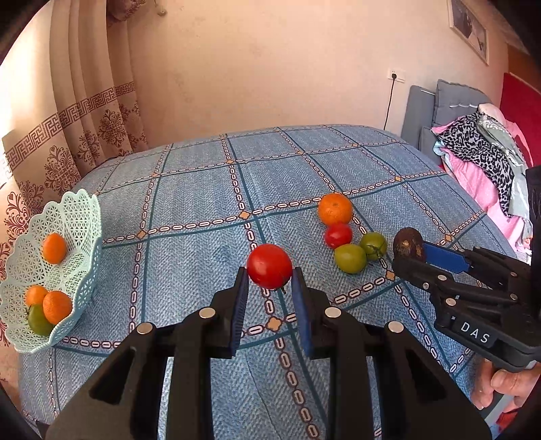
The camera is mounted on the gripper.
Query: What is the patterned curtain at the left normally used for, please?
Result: A curtain is normally used to cover a window, giving privacy and blocking light.
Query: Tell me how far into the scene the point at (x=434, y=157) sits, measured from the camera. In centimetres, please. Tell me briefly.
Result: About 104.4 centimeters from the camera.
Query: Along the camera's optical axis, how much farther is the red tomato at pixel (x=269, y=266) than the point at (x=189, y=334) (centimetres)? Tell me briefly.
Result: Depth difference is 4.8 centimeters.
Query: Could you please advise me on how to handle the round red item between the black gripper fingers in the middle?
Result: Please hold it gently but steadily, as squeezing too hard could bruise it or make it slip.
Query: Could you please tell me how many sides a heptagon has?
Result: A heptagon has seven sides.
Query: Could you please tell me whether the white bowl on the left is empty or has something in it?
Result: The bowl has several round items in it, so it is not empty.
